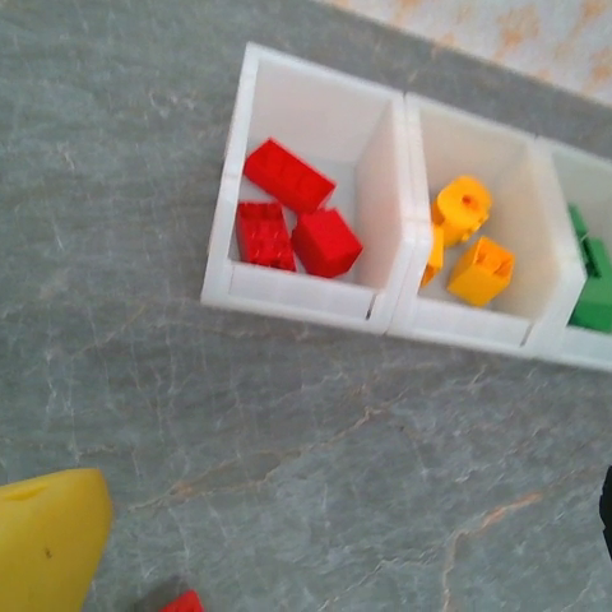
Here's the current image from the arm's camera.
Quick one: tapping the red lego at pixel (x=273, y=168) to move it farther from the green lego at pixel (x=594, y=313). right or left side, as seen in the image? Answer: right
Project the centers of the red lego at pixel (x=273, y=168) and the green lego at pixel (x=594, y=313) onto the image's horizontal axis. Which end of the resulting interval, left or right, comes from the green lego at pixel (x=594, y=313)? Answer: right
Measuring in pixels up from the bottom edge of the photo, is the red lego at pixel (x=273, y=168) at a greater height than the green lego at pixel (x=594, y=313)? Answer: yes
